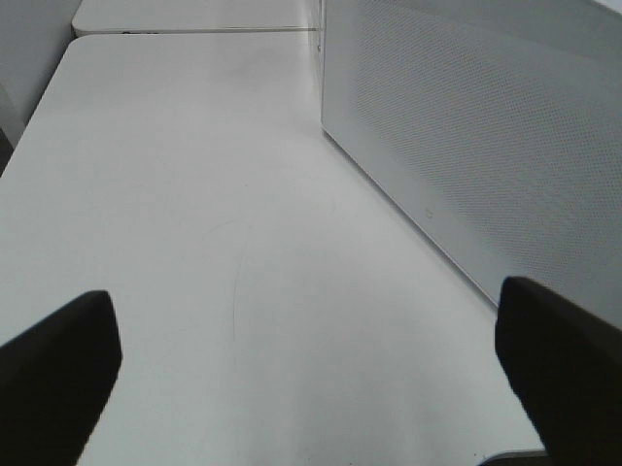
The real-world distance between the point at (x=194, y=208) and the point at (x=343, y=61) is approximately 8 inches.
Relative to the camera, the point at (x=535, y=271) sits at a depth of 14 inches.
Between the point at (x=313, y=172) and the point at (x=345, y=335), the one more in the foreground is the point at (x=345, y=335).
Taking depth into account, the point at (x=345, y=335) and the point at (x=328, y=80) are 10 inches apart.
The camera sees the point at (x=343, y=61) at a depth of 18 inches.
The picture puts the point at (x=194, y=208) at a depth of 19 inches.
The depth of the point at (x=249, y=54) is 27 inches.
